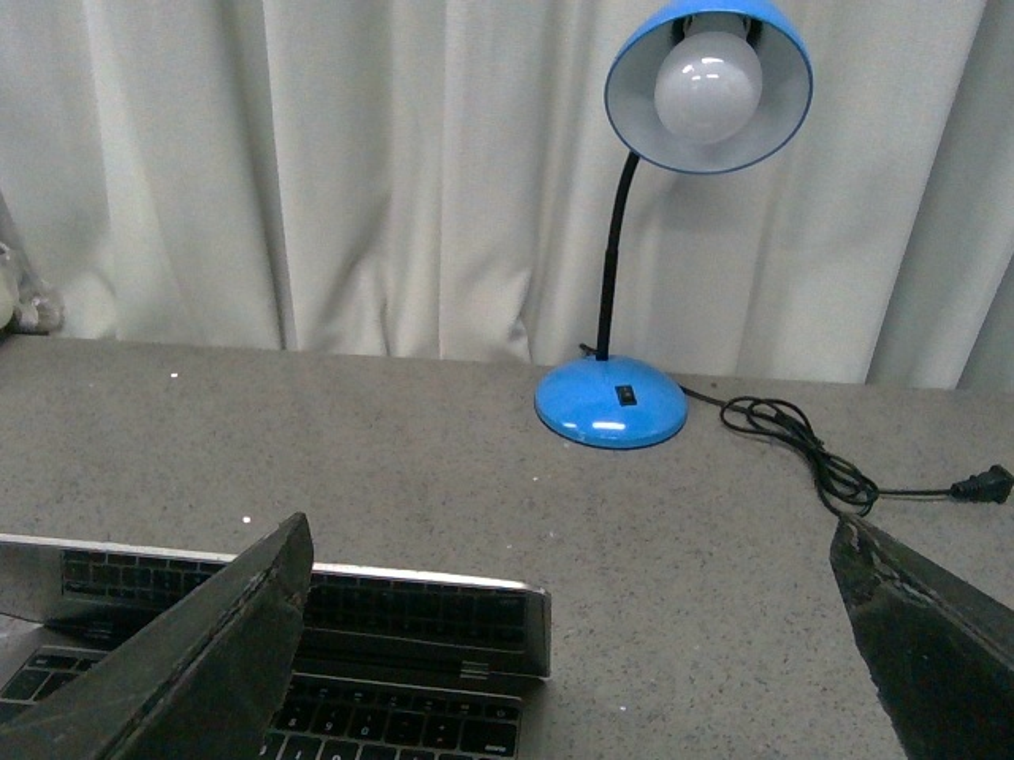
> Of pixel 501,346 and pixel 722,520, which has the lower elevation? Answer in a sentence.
Pixel 722,520 is lower.
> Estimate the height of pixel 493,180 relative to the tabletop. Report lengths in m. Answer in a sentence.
It's 0.190 meters up.
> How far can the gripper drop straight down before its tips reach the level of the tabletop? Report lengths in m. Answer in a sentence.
I'd estimate 0.253 meters.
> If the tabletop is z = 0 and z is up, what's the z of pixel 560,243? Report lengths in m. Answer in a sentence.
It's 0.128 meters up.
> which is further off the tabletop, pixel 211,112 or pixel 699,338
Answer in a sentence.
It's pixel 211,112.
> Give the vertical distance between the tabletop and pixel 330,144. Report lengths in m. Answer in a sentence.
Its height is 0.217 meters.
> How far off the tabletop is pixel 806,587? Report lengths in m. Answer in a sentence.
Its height is 0.000 meters.
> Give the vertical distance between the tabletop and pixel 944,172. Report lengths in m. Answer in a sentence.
Its height is 0.201 meters.
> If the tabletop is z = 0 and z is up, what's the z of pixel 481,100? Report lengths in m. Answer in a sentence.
Its height is 0.256 meters.
